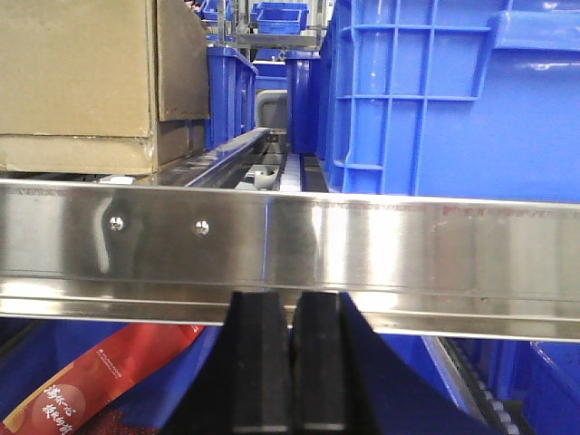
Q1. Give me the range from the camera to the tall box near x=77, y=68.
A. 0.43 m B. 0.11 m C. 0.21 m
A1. A

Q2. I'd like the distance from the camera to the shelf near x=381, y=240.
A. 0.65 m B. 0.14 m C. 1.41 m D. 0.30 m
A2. D

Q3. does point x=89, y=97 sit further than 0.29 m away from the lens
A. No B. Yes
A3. B

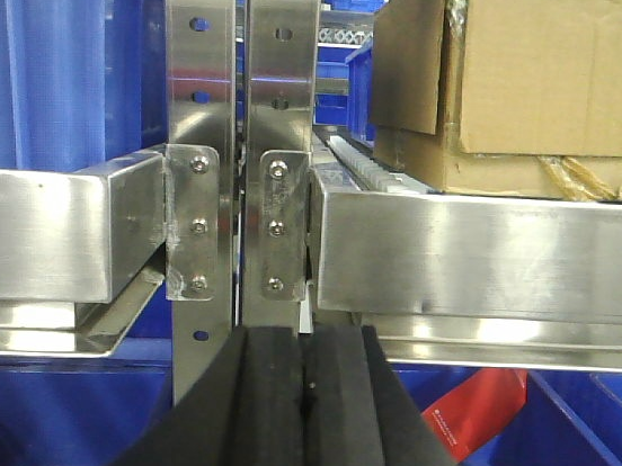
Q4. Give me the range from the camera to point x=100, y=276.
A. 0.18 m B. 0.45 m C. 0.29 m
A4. C

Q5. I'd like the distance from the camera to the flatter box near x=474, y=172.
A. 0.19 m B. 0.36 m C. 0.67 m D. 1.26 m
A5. B

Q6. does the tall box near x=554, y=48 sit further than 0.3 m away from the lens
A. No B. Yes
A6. B

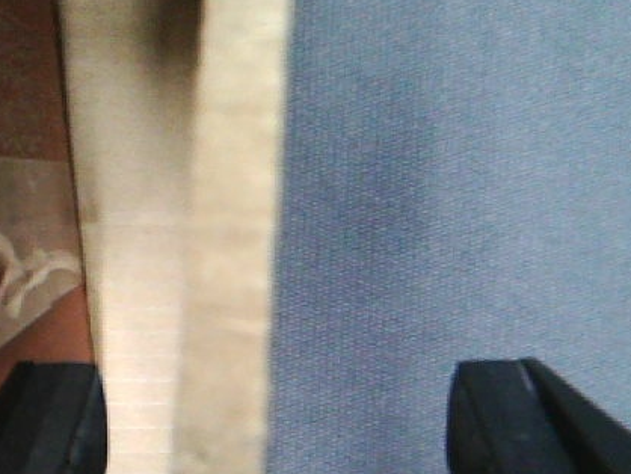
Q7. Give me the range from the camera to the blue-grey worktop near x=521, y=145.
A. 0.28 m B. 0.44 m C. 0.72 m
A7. A

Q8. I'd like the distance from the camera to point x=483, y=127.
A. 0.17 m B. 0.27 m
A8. B

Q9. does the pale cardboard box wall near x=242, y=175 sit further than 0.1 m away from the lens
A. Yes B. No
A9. B

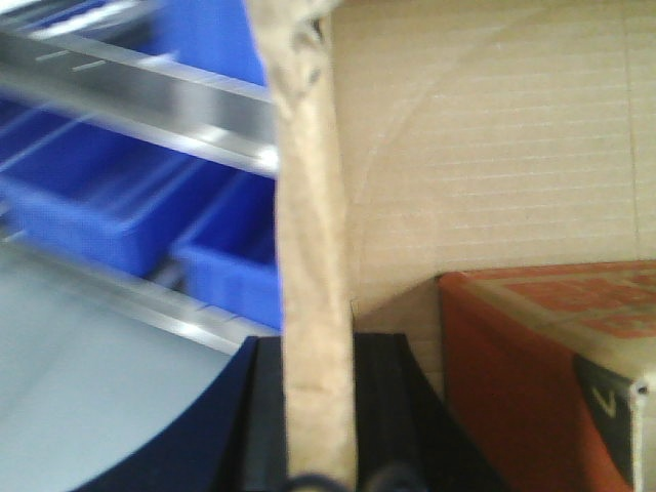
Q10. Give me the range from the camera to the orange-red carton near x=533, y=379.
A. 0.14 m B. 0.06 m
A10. A

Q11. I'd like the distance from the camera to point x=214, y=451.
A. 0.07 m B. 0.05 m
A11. A

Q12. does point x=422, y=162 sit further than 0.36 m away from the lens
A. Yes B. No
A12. B

